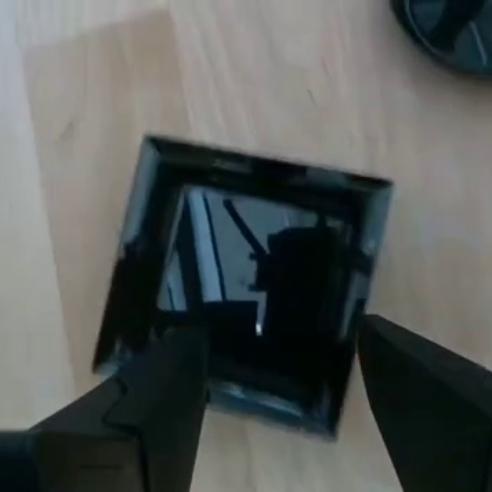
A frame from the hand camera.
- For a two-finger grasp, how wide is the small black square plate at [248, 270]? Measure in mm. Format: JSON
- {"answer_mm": 66}
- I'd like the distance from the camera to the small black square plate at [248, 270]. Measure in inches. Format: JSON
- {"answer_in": 4.6}
